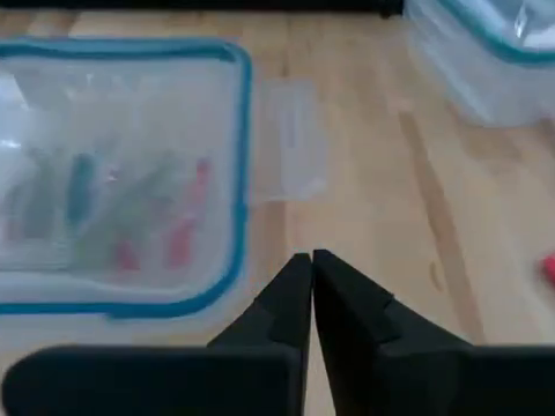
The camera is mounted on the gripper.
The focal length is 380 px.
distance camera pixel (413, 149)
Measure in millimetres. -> 263 millimetres
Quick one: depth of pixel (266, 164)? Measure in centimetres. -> 25.3 centimetres
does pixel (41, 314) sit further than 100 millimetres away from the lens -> yes
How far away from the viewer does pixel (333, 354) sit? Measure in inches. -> 3.2 inches
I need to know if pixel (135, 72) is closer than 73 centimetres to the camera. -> yes
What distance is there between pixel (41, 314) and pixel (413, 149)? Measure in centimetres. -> 24.8 centimetres
